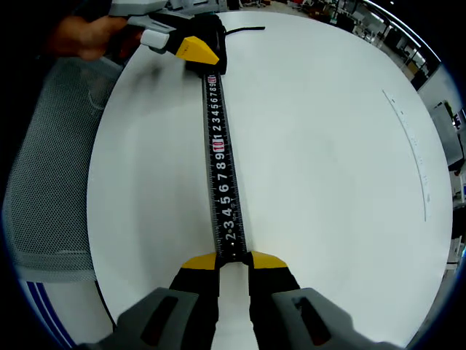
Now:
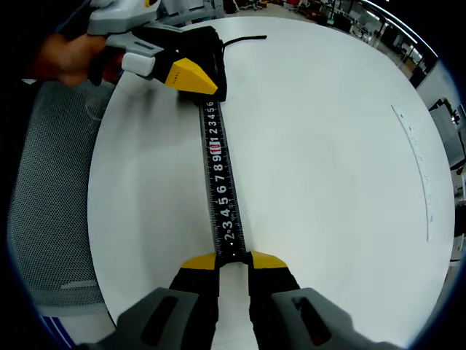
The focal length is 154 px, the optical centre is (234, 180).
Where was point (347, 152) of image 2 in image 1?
[335, 120]
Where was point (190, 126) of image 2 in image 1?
[192, 93]
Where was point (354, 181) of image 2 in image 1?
[343, 145]
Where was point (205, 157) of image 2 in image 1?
[204, 112]
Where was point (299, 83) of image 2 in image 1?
[291, 65]
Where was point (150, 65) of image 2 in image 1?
[164, 40]
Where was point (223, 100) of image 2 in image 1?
[224, 73]
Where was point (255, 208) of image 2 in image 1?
[247, 157]
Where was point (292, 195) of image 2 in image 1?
[282, 147]
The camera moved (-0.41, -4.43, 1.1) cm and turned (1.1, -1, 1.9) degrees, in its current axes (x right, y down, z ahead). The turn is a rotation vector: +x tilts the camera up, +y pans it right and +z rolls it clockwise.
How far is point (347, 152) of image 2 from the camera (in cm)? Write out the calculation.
Same point in image 1: (335, 120)
Lens distortion: too large to triangulate
Estimated depth ≈ 14.1 cm
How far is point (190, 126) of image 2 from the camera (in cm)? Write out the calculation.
Same point in image 1: (192, 93)
Lens distortion: too large to triangulate
Estimated depth ≈ 16.0 cm
